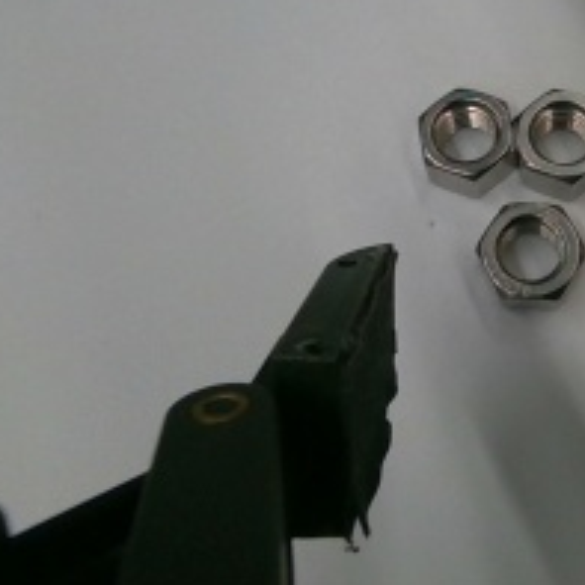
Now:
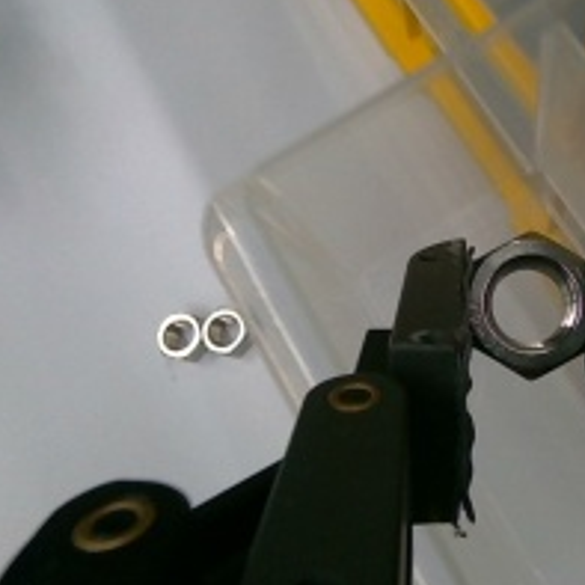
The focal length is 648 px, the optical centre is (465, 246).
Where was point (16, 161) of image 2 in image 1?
out of view
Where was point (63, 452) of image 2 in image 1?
[202, 342]
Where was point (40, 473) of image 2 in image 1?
[151, 376]
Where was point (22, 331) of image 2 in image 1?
[143, 103]
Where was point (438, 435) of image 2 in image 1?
on the gripper
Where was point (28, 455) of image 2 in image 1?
[131, 337]
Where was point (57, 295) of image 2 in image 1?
[215, 47]
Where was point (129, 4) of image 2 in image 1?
out of view
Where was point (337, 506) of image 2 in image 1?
on the gripper
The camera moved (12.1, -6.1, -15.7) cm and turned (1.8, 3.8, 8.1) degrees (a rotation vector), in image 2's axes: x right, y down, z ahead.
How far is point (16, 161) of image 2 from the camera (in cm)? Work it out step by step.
In image 1: out of view, so can't triangulate
Estimated depth ≈ 34.5 cm
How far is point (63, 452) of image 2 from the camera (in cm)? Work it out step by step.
In image 1: (202, 342)
Lens distortion: small
Corrected for the turn = (202, 342) rotated by (-1.8, -3.8, -8.1) degrees = (167, 407)
Shift in x = 167 − 63 = 104 px
Pixels from centre = 167 − 465 = -298 px
Depth = (focal length × move right − pixels from centre × move ahead) / shift = (648 × 12.1 − (-298) × (-15.7)) / 104 = (7840.8 − 4678.6) / 104 = 3162.2 / 104 = 30.4 cm
